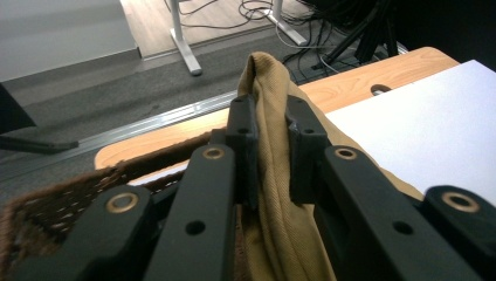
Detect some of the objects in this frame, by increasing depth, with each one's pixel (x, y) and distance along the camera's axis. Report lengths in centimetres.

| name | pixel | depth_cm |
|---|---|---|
| brown wicker basket | [36, 223] | 22.6 |
| white board | [439, 129] | 44.0 |
| black tripod | [378, 27] | 141.3 |
| grey metal table leg | [194, 68] | 149.0 |
| black cable | [302, 52] | 168.7 |
| grey metal table leg | [274, 14] | 188.3 |
| black cable | [295, 21] | 192.4 |
| black cable | [249, 15] | 196.1 |

